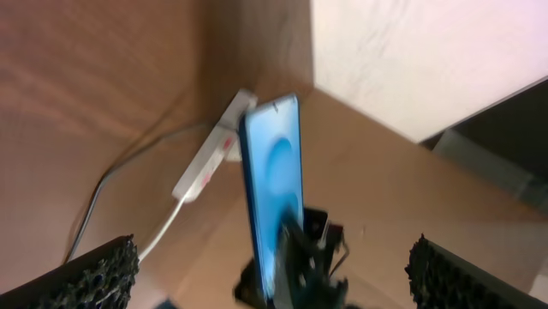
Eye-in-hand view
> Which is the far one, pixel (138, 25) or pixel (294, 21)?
Pixel (294, 21)
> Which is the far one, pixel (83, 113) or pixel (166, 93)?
Pixel (166, 93)
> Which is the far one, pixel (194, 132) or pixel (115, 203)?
Pixel (194, 132)
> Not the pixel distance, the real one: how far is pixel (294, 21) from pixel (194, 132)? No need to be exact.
~272mm
